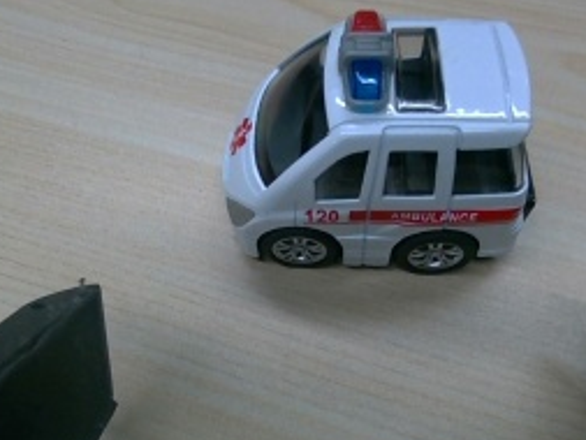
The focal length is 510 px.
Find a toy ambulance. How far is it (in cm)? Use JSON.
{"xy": [383, 147], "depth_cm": 8.6}
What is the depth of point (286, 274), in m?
0.114
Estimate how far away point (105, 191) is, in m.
0.127
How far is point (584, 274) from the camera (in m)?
0.111
